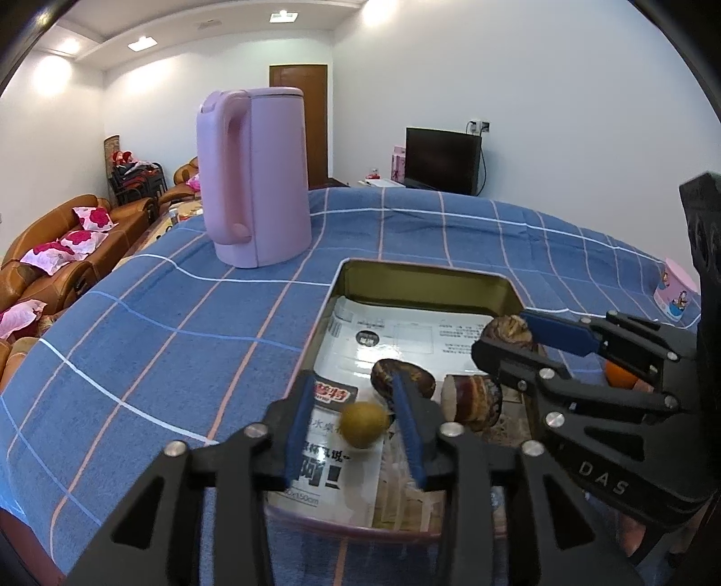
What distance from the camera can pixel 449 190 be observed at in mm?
1599

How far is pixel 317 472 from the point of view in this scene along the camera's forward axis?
4.99 inches

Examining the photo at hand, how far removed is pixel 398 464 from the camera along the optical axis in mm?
135

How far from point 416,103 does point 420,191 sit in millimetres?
2106

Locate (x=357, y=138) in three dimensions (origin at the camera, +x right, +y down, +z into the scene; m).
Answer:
(0.055, -2.109, 2.948)

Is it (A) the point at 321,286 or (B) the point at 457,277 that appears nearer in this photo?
(B) the point at 457,277

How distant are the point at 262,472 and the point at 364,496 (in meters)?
0.080

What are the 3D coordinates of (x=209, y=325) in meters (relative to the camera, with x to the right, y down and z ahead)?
(-0.130, 0.016, 0.226)

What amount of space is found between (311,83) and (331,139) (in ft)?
3.335

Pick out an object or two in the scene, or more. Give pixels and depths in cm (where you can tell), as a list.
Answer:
- tall lilac kettle (255,180): 26.0 cm
- pink cup (676,293)
- small yellow-green fruit (364,425): 13.4 cm
- gold-walled tin tray (424,273): 23.0 cm

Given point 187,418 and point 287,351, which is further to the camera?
point 287,351

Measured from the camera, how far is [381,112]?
7.588ft

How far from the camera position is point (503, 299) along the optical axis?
21.6cm

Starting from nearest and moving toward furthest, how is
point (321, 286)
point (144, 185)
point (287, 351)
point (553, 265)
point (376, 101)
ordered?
point (287, 351) → point (321, 286) → point (553, 265) → point (376, 101) → point (144, 185)

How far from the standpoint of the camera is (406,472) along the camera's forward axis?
5.15 inches

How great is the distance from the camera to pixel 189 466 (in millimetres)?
62

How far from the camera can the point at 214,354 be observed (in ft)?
0.650

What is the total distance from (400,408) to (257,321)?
0.173 m
